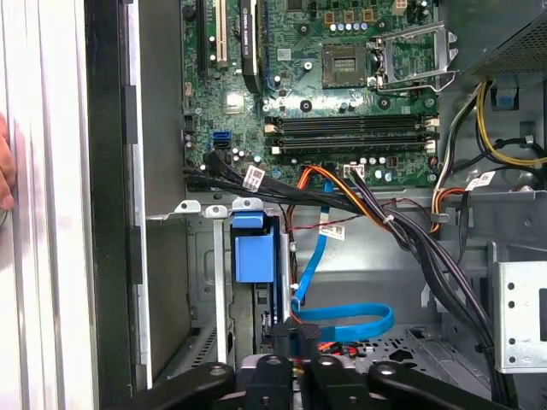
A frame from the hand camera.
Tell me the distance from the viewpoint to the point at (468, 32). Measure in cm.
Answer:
27.7
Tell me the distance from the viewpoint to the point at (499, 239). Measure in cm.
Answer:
23.4
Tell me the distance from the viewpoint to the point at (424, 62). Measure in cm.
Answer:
32.1
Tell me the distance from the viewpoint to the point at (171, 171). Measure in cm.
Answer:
28.3
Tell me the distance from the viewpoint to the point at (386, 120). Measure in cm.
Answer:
32.0
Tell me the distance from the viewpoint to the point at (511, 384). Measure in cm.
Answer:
20.1
